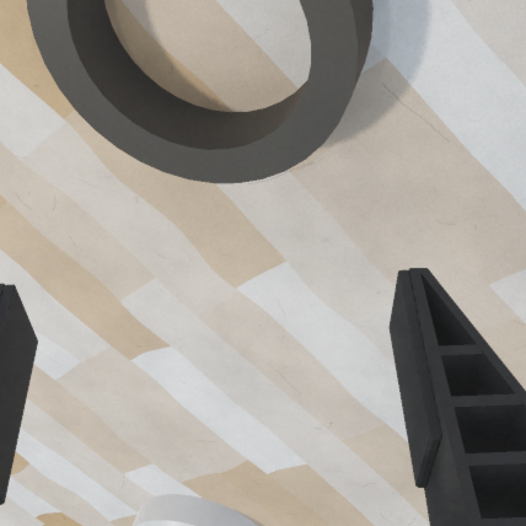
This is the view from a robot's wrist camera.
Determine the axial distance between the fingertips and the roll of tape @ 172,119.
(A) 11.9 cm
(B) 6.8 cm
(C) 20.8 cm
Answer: (A) 11.9 cm
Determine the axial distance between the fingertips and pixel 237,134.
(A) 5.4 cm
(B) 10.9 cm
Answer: (B) 10.9 cm
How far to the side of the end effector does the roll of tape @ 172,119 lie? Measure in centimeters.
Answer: left: 1.9 cm
